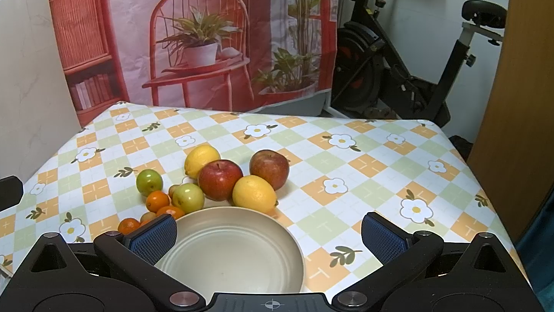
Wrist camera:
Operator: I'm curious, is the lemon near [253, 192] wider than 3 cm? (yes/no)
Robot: Yes.
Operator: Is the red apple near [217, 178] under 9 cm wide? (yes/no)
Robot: Yes.
